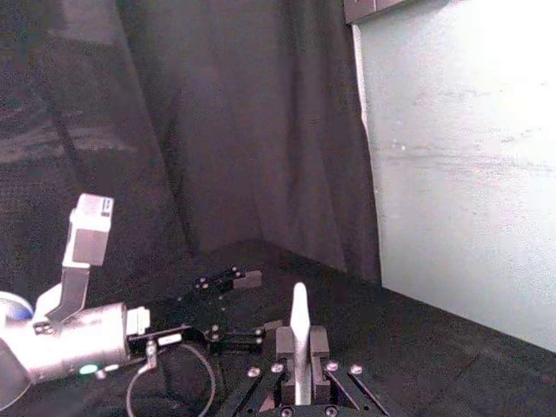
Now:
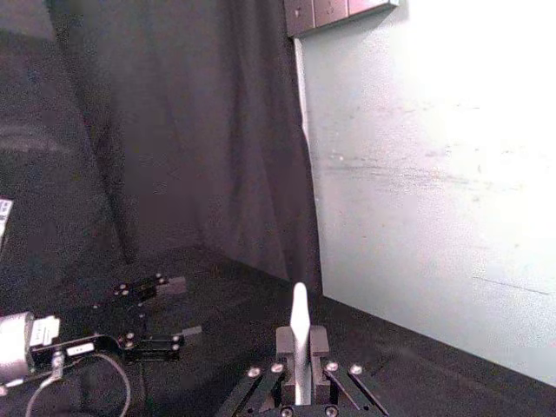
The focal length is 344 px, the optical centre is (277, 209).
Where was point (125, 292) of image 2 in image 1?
[205, 285]
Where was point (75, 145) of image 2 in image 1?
[143, 143]
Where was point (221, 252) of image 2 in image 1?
[280, 245]
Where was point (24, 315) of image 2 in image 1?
[120, 306]
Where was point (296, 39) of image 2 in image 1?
[354, 25]
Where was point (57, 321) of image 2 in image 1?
[147, 311]
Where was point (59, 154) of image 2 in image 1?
[128, 152]
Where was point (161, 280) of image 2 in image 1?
[237, 273]
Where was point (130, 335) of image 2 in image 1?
[215, 328]
